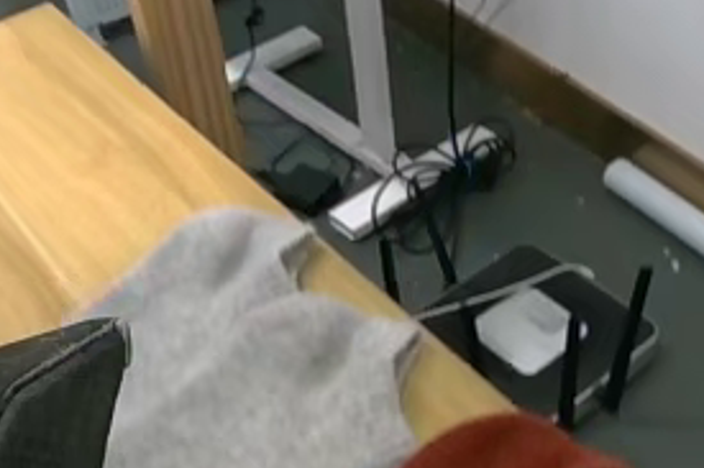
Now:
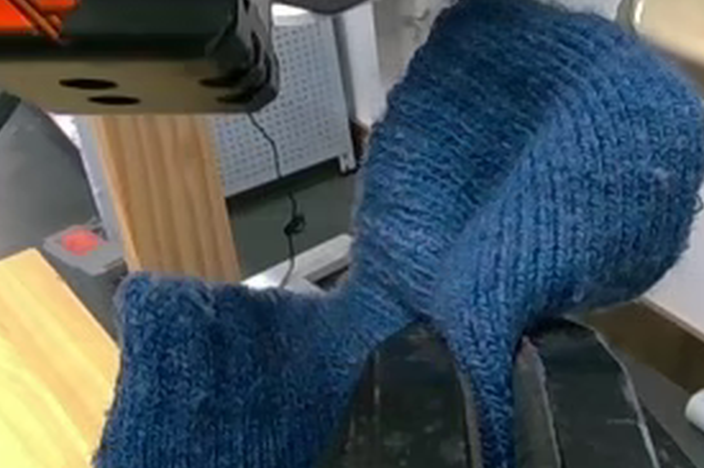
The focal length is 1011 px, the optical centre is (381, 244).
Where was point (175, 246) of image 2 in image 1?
out of view
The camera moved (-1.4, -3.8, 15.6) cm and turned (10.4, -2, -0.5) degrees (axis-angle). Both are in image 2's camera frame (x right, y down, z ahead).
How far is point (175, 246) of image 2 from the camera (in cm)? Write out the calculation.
Same point in image 1: out of view, so can't triangulate
Depth by eye ~ 41.2 cm
